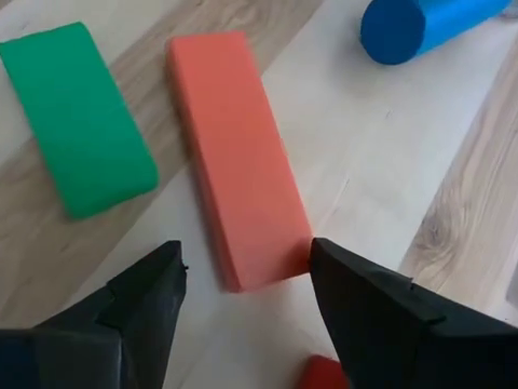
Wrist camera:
Q1. How wide must the gripper open to fit around the green block? A rough figure will do. Tell me briefly.
A1. Close to 3 cm.

Q2. How far apart are the green block at pixel (77, 119) and the blue cylinder at pixel (433, 26) in real space, point to point? A rough figure will do. Tell me briefly.
A2. Just about 14 cm.

Q3. Find the distance between the red bar and the camera. A rough figure will do. Tell me briefly.
A3. Around 11 cm.

